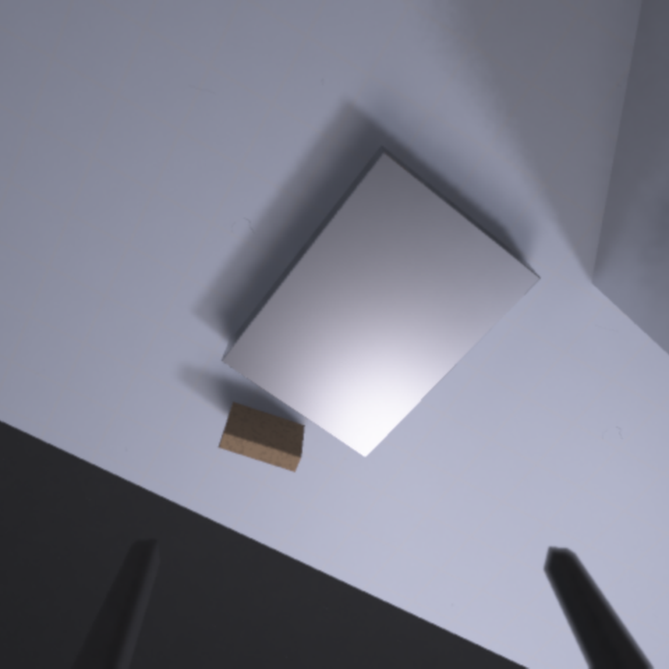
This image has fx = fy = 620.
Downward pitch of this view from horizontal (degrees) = 66
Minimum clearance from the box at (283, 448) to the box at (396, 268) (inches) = 1.0
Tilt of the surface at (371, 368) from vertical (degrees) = 90
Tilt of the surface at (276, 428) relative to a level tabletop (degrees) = 90
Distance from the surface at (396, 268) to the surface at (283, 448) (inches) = 6.8
